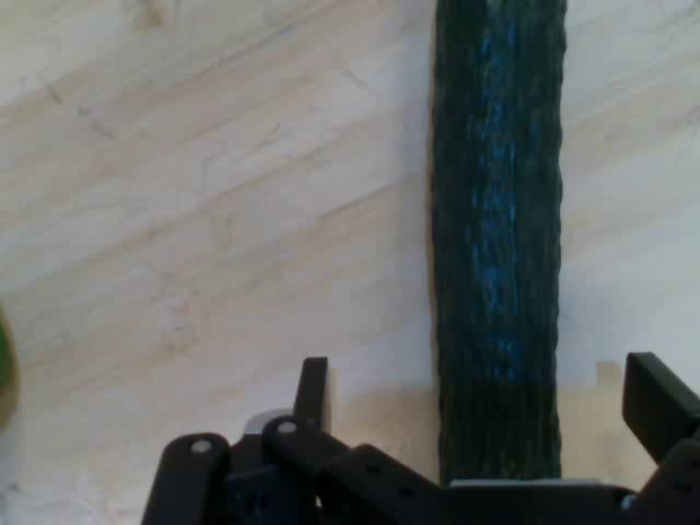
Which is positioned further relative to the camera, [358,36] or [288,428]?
[358,36]

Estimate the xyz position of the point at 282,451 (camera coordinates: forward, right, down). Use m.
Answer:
(0.123, -0.013, 0.035)

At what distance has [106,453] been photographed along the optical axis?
251 mm

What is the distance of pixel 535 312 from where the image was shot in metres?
0.201

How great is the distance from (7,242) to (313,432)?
0.196m

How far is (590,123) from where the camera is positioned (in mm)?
231

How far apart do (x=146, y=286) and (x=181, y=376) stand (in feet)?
0.123

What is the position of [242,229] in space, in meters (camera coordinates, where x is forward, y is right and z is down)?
(0.251, -0.041, -0.012)

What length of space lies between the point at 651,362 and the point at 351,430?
0.360ft

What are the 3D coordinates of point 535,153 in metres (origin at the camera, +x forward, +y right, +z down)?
(0.203, 0.056, -0.033)

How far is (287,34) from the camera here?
0.258 metres

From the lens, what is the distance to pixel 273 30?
0.849 feet

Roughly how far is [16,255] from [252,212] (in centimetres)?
9.8

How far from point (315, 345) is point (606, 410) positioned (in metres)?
0.101

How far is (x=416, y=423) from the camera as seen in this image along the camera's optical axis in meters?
0.232

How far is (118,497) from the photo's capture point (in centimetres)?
24.8

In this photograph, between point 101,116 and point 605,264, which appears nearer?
point 605,264

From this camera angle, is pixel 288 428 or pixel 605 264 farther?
pixel 605 264

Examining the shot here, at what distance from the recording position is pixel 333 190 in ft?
0.809

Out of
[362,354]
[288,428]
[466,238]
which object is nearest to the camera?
[288,428]

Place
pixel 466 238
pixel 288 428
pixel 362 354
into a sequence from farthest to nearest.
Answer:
1. pixel 362 354
2. pixel 466 238
3. pixel 288 428

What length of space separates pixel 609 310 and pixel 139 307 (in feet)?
0.558

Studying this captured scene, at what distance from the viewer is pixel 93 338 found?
25.7 centimetres
